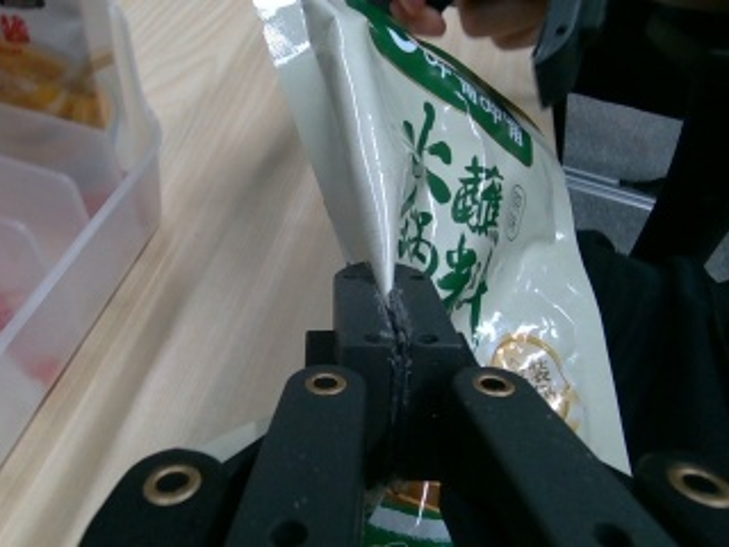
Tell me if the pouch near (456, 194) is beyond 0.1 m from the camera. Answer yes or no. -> yes
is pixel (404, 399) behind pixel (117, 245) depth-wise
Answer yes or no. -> no
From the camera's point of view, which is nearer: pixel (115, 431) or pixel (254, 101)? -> pixel (115, 431)
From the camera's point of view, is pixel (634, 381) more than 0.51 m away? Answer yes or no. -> no
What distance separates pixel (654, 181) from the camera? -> 1.448 m
